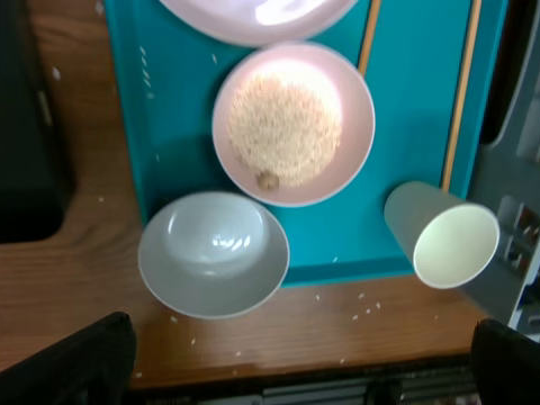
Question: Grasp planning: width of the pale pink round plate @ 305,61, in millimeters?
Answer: 119

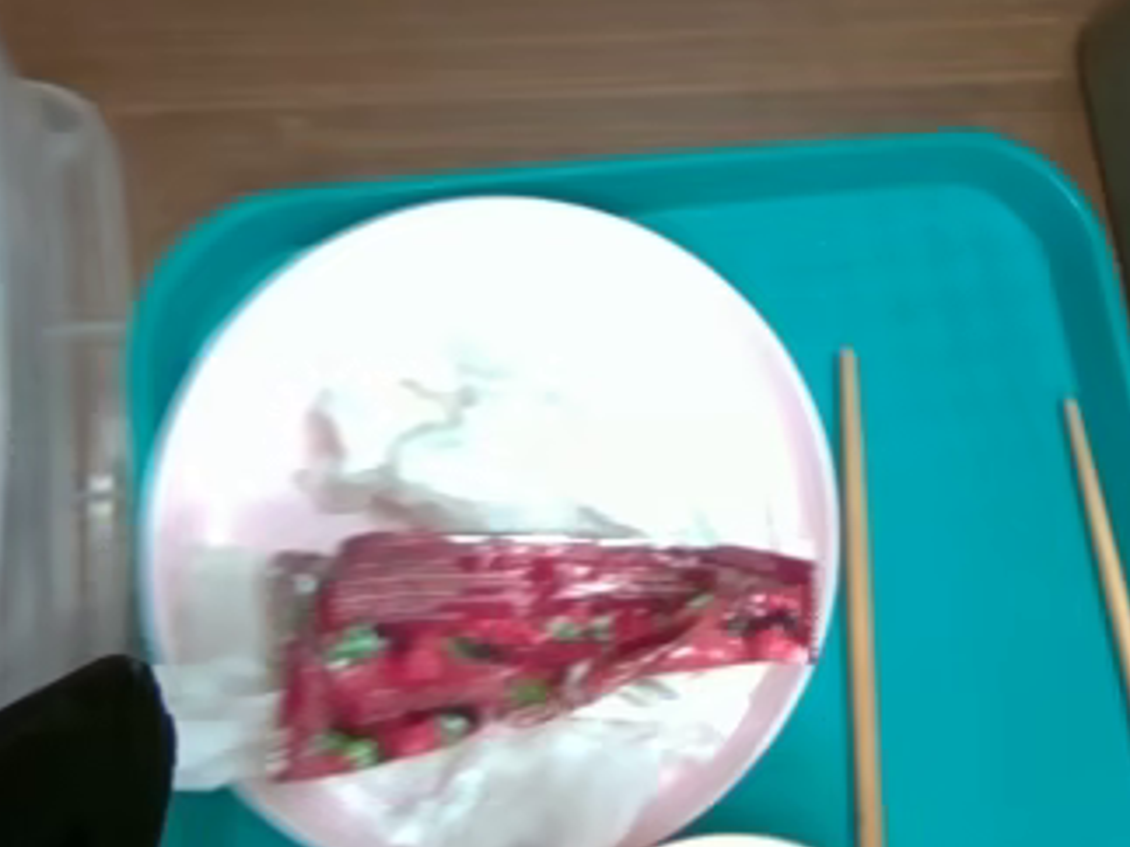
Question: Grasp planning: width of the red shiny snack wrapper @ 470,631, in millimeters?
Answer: 45

